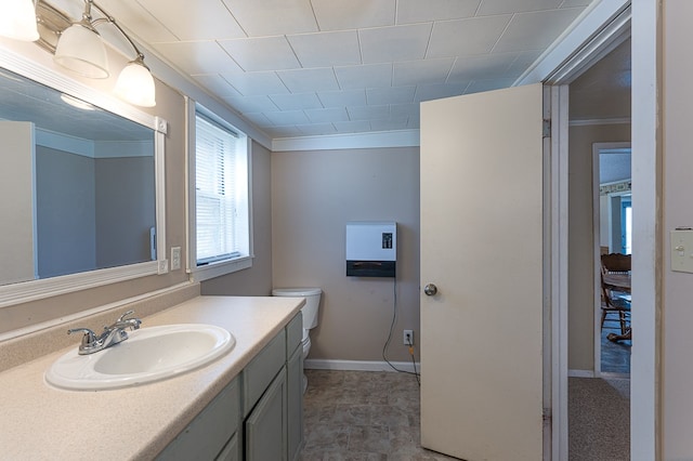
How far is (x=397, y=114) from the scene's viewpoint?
2.12m

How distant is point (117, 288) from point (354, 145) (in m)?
2.02

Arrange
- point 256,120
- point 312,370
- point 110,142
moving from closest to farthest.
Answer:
point 110,142
point 256,120
point 312,370

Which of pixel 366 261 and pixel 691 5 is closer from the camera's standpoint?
pixel 691 5

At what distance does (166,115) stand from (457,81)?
1.59m

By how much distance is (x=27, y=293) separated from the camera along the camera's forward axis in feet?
2.82

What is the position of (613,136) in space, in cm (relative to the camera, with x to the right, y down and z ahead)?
(228, -80, 242)

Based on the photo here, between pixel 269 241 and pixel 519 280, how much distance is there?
200 cm

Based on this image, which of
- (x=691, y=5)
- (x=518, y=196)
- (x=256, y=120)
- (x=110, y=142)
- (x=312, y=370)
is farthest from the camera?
(x=312, y=370)

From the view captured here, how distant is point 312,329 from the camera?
2615 millimetres

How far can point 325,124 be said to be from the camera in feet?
7.64

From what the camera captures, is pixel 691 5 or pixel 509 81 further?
pixel 509 81

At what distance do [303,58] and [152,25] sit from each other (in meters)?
0.63

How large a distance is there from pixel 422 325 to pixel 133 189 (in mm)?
1614

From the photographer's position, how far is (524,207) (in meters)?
1.47

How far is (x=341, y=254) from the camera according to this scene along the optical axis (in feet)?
8.58

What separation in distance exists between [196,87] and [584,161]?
3059 mm

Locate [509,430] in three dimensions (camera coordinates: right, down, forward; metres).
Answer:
(0.87, 1.07, 1.51)

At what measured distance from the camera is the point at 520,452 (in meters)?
1.50

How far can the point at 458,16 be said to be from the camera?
1.12 m

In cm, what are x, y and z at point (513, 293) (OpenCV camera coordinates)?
(88, 33, 149)

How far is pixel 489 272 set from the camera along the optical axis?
1525 mm

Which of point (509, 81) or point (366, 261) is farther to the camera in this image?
point (366, 261)
